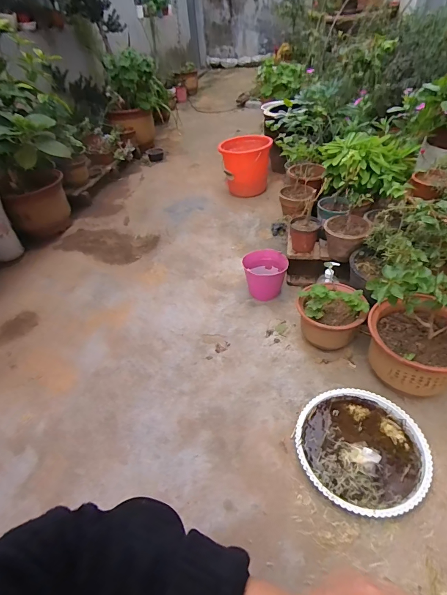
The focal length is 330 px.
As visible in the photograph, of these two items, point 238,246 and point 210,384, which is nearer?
point 210,384

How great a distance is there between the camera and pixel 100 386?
111.7 centimetres

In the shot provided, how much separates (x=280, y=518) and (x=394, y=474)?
309 millimetres

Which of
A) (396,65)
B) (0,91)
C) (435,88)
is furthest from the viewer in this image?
(0,91)

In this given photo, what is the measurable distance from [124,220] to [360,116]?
4.580ft

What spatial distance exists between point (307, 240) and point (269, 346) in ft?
1.501

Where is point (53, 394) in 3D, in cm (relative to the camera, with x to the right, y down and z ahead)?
(-57.0, 32.3, 109.8)

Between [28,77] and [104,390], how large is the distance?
2.075 metres

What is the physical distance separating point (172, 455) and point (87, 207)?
6.724 ft

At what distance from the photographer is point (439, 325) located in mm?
979

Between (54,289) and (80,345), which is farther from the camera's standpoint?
(54,289)

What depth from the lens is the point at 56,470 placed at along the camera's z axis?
3.097 ft

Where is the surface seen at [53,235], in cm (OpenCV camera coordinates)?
(-112.4, -40.9, 216.6)

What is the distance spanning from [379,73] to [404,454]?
64.00 inches

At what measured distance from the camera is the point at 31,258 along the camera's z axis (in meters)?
1.816

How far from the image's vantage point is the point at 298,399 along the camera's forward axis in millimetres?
1015

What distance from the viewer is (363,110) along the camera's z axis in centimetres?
150.0

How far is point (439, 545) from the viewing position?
28.68 inches

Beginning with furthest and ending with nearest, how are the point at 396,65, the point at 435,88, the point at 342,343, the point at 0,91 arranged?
the point at 0,91, the point at 396,65, the point at 435,88, the point at 342,343

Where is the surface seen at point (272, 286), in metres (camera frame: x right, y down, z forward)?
(0.201, -0.044, 1.338)

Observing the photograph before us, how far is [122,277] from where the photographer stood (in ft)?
5.178

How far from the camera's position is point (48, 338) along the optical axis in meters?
1.330
